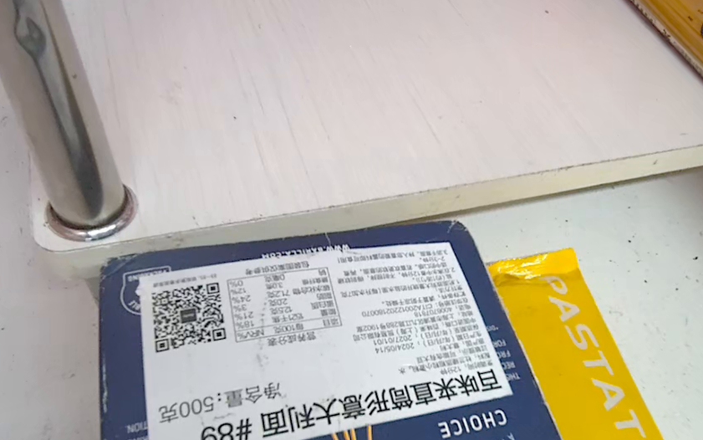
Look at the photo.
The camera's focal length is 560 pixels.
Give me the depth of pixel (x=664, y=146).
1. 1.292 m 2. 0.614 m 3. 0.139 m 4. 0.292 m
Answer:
4
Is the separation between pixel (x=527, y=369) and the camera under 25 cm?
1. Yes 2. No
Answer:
1
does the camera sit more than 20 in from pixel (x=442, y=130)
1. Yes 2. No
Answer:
2
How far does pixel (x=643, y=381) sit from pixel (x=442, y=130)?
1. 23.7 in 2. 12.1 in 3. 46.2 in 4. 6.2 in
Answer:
4
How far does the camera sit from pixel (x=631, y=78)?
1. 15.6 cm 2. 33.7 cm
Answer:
2
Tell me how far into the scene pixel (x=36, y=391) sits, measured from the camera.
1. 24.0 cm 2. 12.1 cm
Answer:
1
